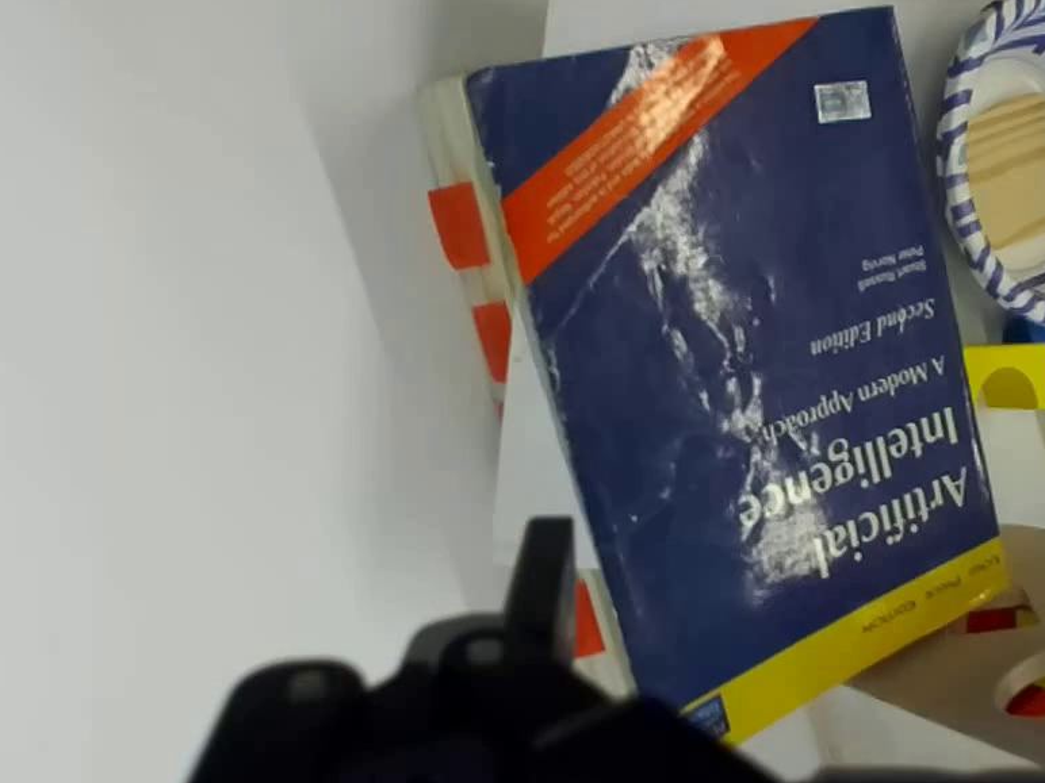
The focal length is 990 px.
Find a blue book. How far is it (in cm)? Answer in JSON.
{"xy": [701, 176], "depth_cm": 34.1}
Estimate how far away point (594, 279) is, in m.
0.323
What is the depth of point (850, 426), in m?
0.382
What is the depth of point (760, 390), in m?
0.359
